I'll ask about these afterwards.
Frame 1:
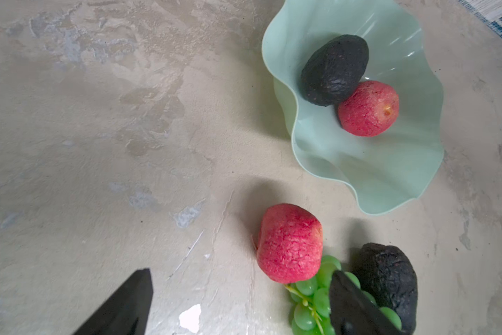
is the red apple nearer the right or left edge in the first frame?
right
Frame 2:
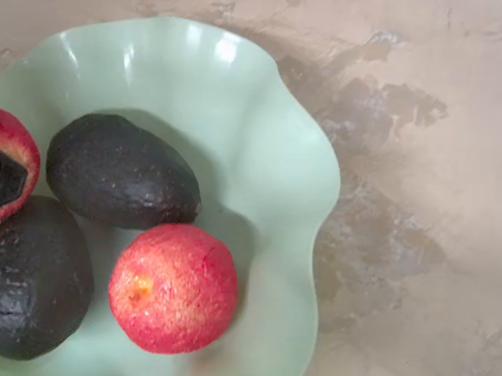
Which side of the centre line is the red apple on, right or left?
left
